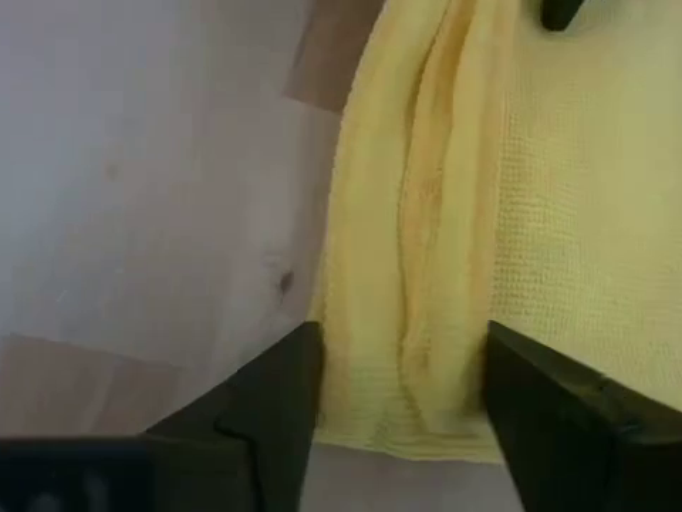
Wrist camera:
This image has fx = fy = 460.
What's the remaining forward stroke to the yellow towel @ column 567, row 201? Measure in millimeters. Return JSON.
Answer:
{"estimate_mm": 28}
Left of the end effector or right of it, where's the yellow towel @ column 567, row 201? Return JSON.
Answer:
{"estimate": "right"}
